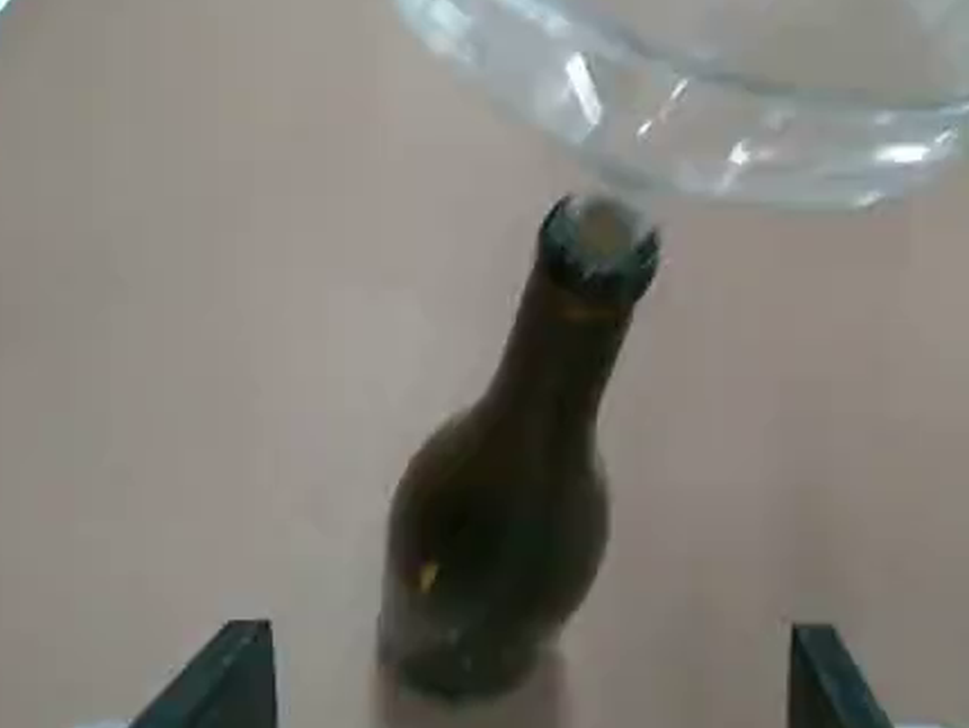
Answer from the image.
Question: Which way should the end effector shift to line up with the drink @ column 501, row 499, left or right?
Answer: left

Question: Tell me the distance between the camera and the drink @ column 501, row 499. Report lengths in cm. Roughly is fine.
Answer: approx. 29 cm

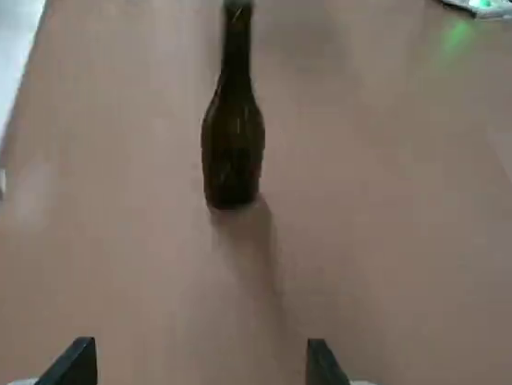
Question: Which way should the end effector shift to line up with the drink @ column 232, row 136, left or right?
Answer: right

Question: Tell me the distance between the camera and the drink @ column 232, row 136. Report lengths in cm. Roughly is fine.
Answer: approx. 45 cm

